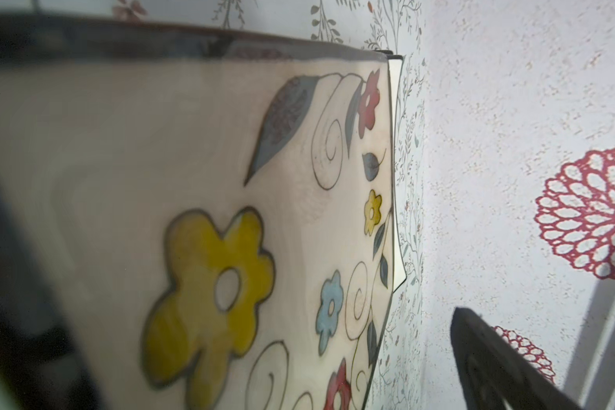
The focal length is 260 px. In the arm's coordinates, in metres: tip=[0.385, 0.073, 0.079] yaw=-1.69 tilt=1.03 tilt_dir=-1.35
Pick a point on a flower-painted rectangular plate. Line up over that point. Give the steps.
Flower-painted rectangular plate: at (234, 310)
Going straight down, the gripper lands at: (212, 266)
Error right in the picture ~ -0.014 m, ignoring height (the point only appears right of the landing spot because of the viewpoint)
Error up in the picture ~ 0.000 m
Picture right, in the arm's axes = (cos(yaw), sin(yaw)) = (cos(-1.69), sin(-1.69)) = (-0.119, -0.993)
Picture up, in the arm's axes = (-sin(yaw), cos(yaw)) = (0.993, -0.119)
Move = error right * picture right + error up * picture up = -0.014 * (-0.119, -0.993) + 0.000 * (0.993, -0.119) = (0.002, 0.014) m
New position = tip + move = (0.385, 0.073) + (0.002, 0.014) = (0.387, 0.087) m
Distance to move = sqrt(0.002**2 + 0.014**2) = 0.014 m
Lined up before the move (within 0.02 m)? 0.014 < 0.02, so yes
